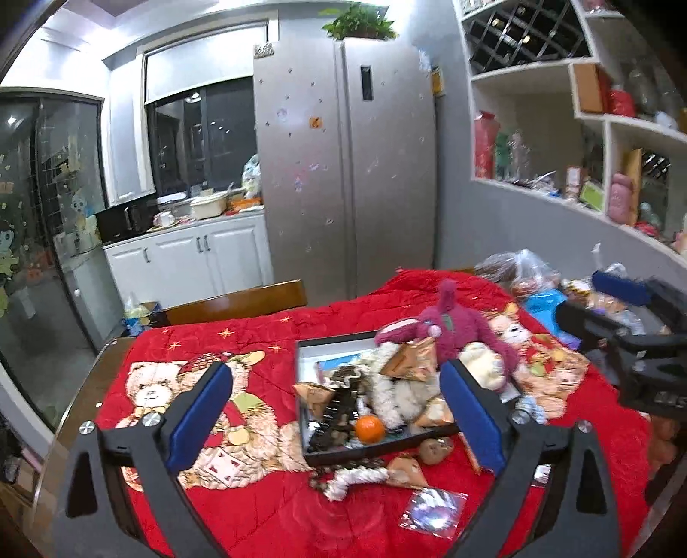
Judging from the image, how far is the shallow dark tray at pixel <326, 457> from the counter at pixel <193, 225>? Round it. About 66 in, straight-line.
What's the camera's distance to the shallow dark tray at pixel <326, 457>? Round it. Its depth is about 10 in.
what depth is the counter at pixel <193, 225> at
Round it. Somewhere near 60 in.
Tell me how far into the scene the point at <308, 77> sits, measured from the camera. Round it. Around 37 in.
Tell me how far into the scene the point at <236, 143> sits, measured from the camera. Round it. I'd estimate 68 in.
If you measured from the camera, how much farther would the point at <490, 341> be than the point at <455, 398>? Round it. Approximately 10 in.
dist the point at <238, 452> to the point at <308, 77>? Round it. Looks like 53 in.
From the camera, how far is the point at <170, 216>? Round it. It's about 62 in away.
